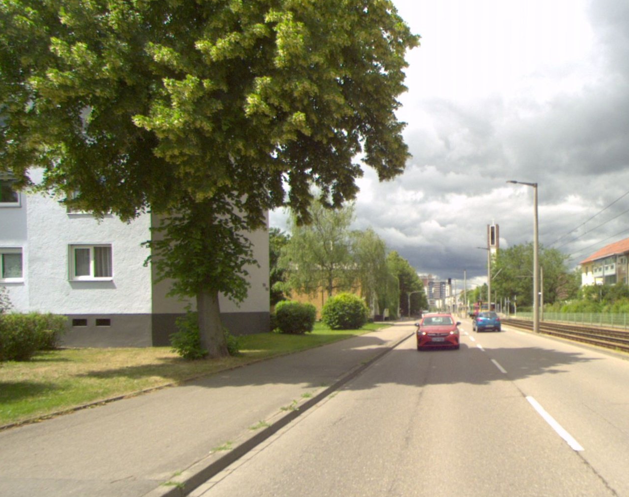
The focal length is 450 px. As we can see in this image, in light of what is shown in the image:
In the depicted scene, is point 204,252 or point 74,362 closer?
point 204,252

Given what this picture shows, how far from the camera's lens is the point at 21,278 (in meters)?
18.9

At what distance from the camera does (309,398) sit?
8.52 meters

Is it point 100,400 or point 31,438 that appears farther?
point 100,400

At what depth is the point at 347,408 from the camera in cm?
786

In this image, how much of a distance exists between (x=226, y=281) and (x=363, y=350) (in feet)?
23.2

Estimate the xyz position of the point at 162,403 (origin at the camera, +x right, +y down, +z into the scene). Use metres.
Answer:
(-2.46, 2.69, 8.48)

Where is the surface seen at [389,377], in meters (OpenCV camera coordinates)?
(1.90, 3.24, 11.07)

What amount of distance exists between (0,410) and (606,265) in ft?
199

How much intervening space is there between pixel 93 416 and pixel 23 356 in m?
7.34

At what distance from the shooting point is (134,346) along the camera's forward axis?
54.6 feet

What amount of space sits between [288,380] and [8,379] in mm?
5466

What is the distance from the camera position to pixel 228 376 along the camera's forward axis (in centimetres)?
1149

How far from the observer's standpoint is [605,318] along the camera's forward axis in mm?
30566

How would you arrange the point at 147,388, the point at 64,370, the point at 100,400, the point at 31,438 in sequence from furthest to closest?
the point at 64,370, the point at 147,388, the point at 100,400, the point at 31,438

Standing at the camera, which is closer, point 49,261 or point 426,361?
point 426,361

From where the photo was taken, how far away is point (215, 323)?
13.0 metres

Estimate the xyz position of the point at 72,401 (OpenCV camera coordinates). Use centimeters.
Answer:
(-372, 255, 845)

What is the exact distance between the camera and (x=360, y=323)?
104 feet

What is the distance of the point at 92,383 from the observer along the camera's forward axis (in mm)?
10414

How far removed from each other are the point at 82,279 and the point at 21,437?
1210cm

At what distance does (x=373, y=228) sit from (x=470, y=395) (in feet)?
145

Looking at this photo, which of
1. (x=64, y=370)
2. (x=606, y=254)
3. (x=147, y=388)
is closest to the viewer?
(x=147, y=388)
